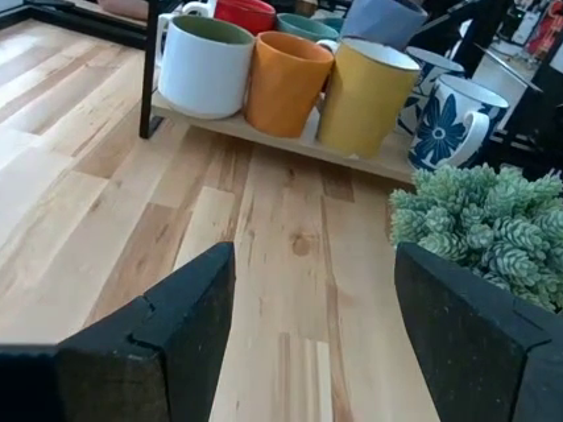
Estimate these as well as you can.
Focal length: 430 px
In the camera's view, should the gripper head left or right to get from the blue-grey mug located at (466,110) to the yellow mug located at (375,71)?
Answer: Left
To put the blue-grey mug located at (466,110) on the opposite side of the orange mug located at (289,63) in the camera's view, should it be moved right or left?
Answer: Left
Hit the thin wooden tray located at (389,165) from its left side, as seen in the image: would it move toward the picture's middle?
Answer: No
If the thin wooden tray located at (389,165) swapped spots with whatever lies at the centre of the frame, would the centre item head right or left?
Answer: Right
